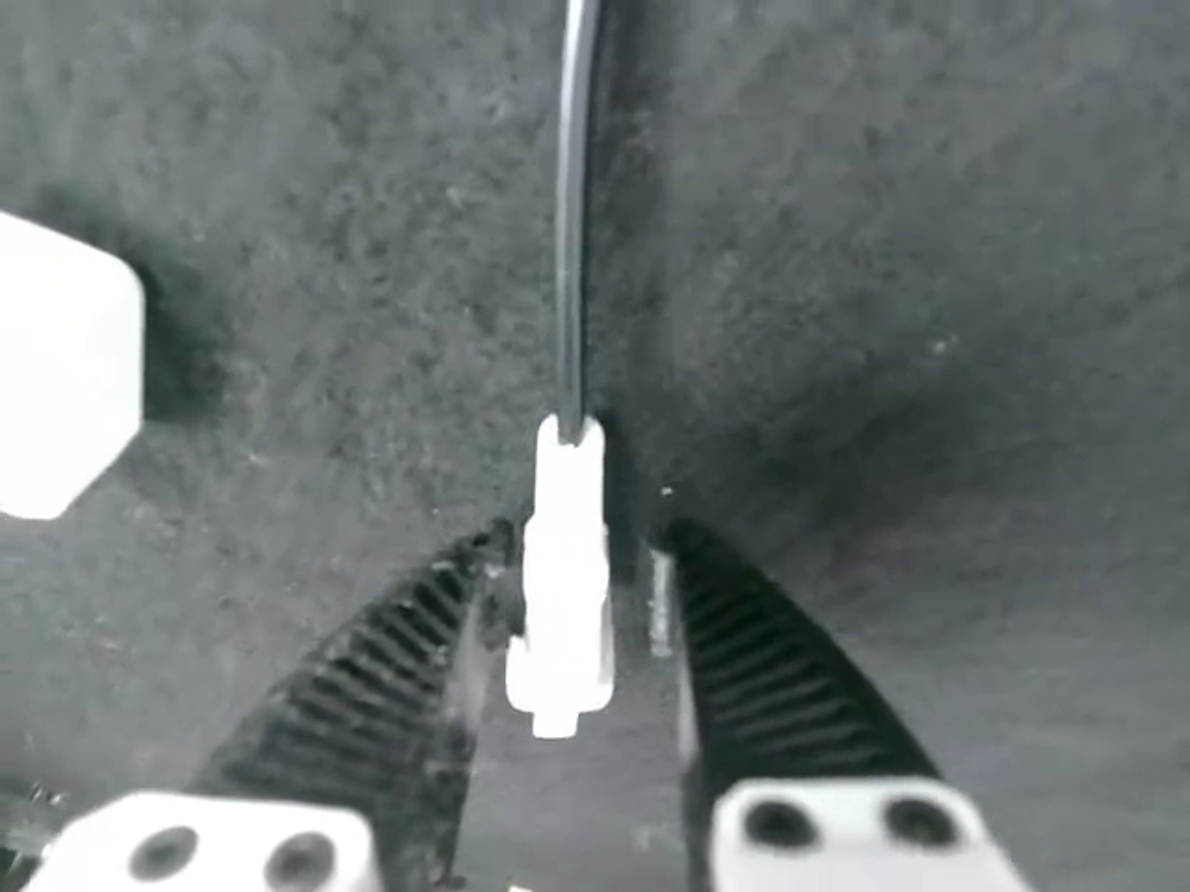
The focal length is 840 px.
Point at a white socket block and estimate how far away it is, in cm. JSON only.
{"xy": [71, 298], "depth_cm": 9.4}
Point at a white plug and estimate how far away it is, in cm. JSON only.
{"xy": [560, 677], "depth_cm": 11.6}
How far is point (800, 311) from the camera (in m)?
0.094
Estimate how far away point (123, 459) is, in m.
0.125
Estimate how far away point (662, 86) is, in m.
0.081
